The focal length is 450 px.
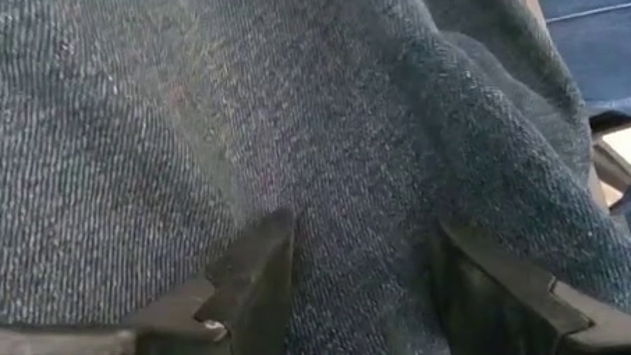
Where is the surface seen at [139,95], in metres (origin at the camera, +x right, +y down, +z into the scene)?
(-0.039, -0.018, 0.099)

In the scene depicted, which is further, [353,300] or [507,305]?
[353,300]

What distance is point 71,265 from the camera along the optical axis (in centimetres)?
9.0

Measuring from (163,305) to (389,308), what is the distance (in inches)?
2.17

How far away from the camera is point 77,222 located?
0.302 ft

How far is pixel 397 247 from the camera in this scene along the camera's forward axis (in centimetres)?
10.7

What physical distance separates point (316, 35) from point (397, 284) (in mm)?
66

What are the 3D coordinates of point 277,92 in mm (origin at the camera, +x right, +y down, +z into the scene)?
(-10, -21, 113)

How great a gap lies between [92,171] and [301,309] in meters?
0.054

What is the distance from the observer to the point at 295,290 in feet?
0.329

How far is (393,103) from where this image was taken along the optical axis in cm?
11.5

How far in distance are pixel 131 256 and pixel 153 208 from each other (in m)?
0.011

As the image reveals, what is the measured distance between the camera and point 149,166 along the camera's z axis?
97 millimetres

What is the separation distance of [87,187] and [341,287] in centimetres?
5.9

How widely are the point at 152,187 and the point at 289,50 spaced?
49 mm

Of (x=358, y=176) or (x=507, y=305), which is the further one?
(x=358, y=176)

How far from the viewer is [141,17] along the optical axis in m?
0.105

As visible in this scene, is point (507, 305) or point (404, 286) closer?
point (507, 305)

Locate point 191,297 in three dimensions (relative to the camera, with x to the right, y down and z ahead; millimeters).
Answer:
(-19, 18, 68)

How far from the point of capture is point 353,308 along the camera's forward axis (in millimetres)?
101

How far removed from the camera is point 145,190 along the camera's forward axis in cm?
9.7
